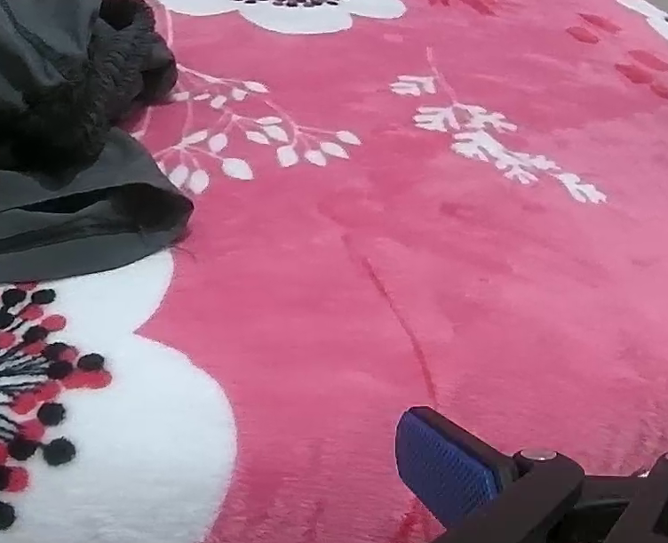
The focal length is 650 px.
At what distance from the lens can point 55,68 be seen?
0.939ft

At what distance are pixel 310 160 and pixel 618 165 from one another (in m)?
0.22

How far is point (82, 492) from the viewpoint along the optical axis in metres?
0.20

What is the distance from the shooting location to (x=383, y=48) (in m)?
0.51

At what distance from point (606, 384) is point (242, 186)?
7.85 inches

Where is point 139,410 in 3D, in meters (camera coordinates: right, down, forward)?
(-0.066, 0.049, 0.221)

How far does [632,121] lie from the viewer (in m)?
0.49

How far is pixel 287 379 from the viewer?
242 mm

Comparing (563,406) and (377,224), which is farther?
(377,224)

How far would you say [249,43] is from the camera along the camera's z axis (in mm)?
490

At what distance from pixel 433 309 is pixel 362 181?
9.6 centimetres

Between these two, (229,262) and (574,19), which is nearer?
(229,262)

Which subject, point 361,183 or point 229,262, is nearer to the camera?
point 229,262

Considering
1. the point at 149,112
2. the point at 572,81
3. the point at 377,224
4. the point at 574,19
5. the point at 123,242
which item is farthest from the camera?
the point at 574,19

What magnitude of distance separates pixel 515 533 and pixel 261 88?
0.39m

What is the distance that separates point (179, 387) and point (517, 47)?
482mm

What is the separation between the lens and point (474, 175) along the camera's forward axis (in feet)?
1.22

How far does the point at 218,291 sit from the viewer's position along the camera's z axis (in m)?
0.27

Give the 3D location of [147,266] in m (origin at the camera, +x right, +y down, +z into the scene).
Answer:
(-0.080, -0.002, 0.279)

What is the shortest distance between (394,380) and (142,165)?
158 millimetres

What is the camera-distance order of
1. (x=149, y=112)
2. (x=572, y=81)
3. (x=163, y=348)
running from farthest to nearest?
(x=572, y=81) > (x=149, y=112) > (x=163, y=348)

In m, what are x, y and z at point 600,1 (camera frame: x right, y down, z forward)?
(0.363, -0.339, 0.767)

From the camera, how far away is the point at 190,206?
293 millimetres
